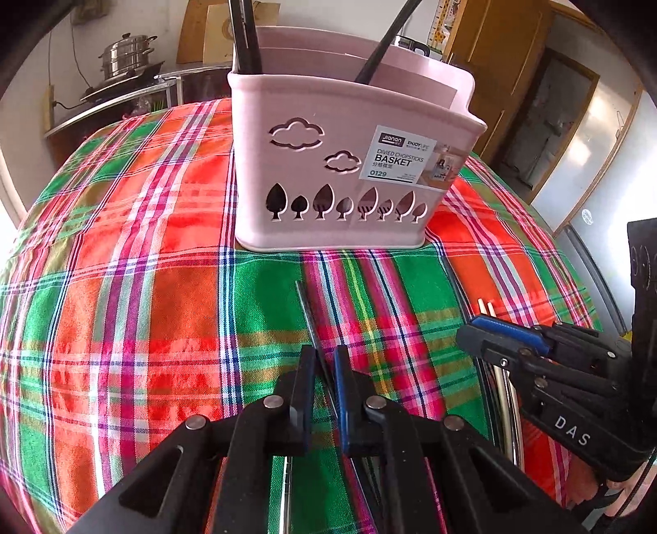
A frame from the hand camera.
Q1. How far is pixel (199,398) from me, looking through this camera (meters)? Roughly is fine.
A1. 0.10 meters

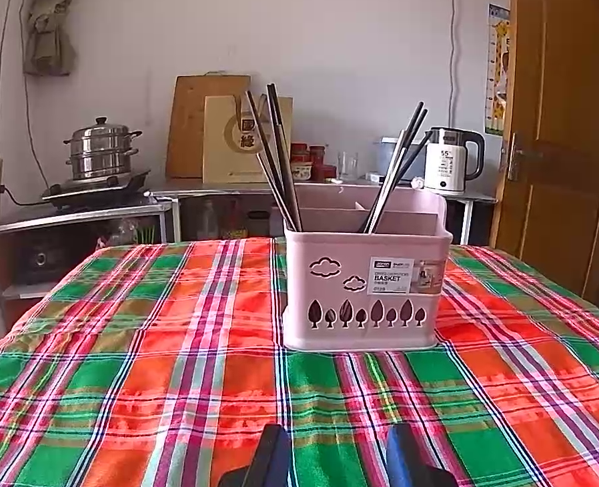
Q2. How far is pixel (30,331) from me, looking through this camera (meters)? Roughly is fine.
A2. 0.38 meters

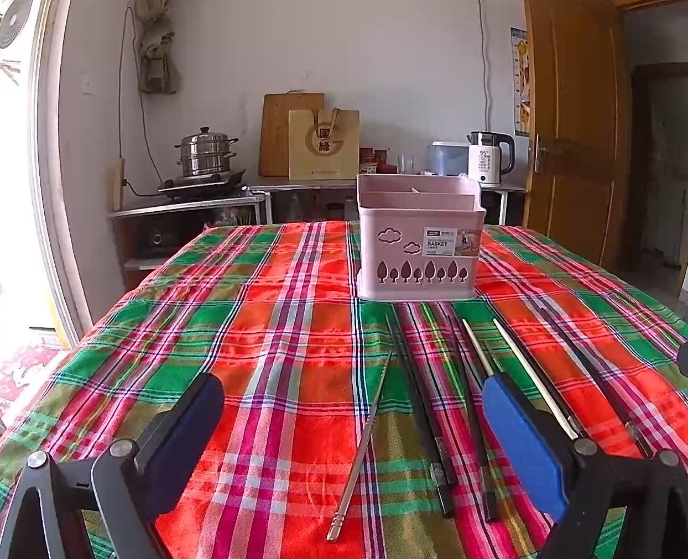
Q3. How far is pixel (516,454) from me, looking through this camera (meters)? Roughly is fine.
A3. 0.08 meters

